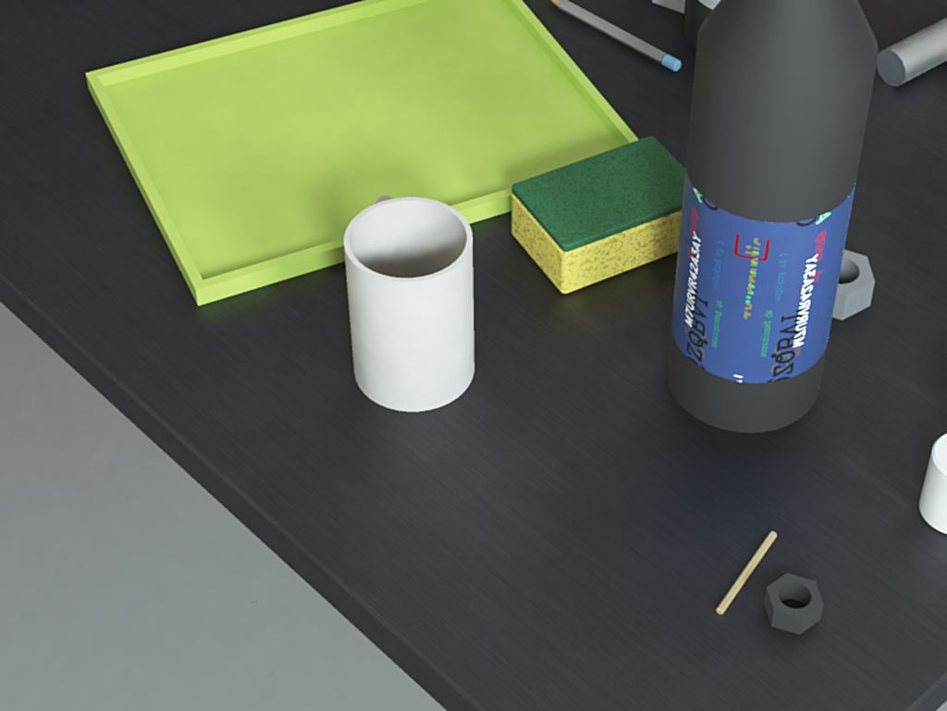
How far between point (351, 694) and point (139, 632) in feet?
0.86

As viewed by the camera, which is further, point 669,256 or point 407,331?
point 669,256

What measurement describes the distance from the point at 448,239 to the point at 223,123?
26.9cm

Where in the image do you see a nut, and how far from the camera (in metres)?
(797,592), 0.939 metres

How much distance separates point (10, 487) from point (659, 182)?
4.386ft

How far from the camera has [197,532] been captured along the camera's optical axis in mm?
2185

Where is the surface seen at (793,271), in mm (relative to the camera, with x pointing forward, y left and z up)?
(943, -165, 43)

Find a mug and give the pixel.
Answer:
(411, 315)

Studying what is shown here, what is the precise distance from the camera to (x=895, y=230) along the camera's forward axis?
114.8 centimetres

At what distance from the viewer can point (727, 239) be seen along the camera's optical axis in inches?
36.84

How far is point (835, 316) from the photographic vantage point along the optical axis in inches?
42.96

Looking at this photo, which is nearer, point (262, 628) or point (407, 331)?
point (407, 331)

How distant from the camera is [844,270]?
110.7 centimetres

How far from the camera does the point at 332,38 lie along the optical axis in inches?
51.10

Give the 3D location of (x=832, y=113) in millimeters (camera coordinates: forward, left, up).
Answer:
(875, -172, 116)

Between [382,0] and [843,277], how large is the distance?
0.41 metres

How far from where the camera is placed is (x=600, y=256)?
110.2 centimetres

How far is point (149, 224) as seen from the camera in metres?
1.16

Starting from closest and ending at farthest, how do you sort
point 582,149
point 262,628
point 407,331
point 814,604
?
point 814,604, point 407,331, point 582,149, point 262,628
